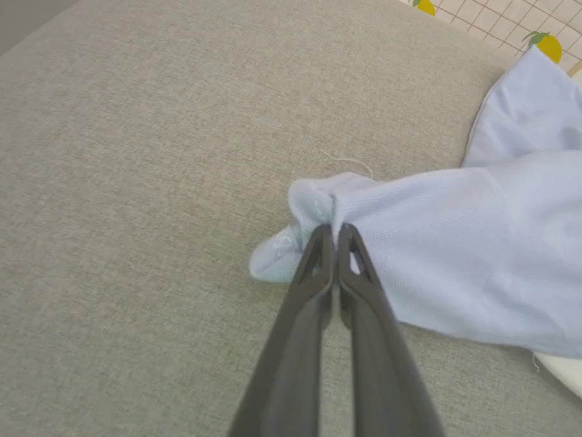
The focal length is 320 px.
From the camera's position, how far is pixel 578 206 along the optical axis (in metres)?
0.218

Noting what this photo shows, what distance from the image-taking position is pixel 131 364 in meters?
0.156

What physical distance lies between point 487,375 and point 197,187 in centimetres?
20.5

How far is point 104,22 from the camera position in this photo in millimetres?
252

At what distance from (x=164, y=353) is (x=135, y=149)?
0.395ft

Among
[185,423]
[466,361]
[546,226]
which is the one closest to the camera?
[185,423]

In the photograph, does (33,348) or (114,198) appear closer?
(33,348)

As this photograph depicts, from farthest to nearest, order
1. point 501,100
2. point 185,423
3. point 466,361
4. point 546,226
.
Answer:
1. point 501,100
2. point 546,226
3. point 466,361
4. point 185,423

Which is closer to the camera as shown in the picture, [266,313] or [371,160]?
[266,313]

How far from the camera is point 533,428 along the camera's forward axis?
0.166 m

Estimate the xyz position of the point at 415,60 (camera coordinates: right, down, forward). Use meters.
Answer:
(0.119, -0.152, 0.286)

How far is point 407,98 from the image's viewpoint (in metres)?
0.256

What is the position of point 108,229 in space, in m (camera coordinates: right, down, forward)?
(-0.097, 0.005, 0.178)

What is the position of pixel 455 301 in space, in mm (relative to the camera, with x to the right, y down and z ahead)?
(84, 42, 154)

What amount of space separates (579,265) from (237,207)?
232 millimetres

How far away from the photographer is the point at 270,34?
0.266 meters

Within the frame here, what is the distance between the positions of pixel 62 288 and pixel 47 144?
3.55 inches

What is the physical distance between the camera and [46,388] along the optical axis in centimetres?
15.0

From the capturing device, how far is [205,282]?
0.567ft

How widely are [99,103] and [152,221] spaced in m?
0.094

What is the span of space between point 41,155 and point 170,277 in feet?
0.354

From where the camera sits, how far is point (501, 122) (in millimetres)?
260
